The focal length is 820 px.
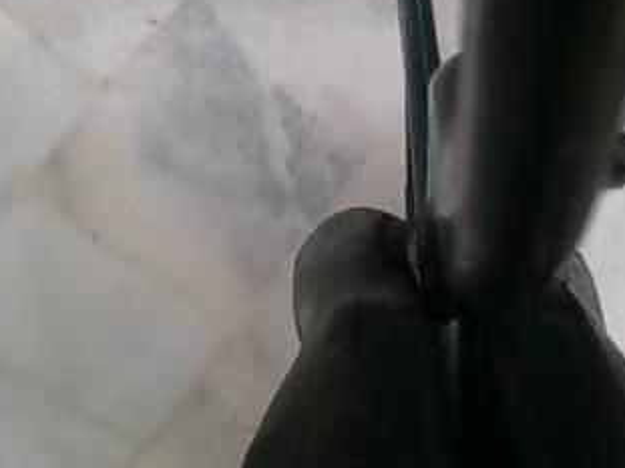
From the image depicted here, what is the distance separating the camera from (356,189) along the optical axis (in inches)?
31.50

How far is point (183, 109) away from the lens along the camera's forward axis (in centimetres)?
81.1

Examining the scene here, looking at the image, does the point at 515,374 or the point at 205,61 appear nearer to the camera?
the point at 515,374

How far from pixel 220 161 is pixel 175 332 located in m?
0.172

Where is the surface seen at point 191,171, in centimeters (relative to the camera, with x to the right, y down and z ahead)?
(-11.8, -6.2, 80.9)

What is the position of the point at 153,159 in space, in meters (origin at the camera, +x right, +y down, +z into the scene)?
(-0.155, -0.074, 0.809)

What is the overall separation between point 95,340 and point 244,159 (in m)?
0.226

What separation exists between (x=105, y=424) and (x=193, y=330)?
0.122 m

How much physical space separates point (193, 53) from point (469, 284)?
2.539 ft

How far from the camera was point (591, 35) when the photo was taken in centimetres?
6.8

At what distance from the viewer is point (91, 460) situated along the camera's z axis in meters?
0.799

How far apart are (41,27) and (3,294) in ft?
0.871

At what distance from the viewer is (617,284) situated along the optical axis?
2.544 feet

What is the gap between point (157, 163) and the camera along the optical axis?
2.654 ft

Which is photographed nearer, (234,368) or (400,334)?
(400,334)

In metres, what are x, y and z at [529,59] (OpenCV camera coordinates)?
(0.019, -0.016, 0.070)

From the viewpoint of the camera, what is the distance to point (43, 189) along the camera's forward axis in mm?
810

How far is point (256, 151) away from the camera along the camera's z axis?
0.811 meters

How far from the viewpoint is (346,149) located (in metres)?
0.803

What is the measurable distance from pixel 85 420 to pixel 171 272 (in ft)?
0.533

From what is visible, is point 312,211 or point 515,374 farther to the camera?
point 312,211
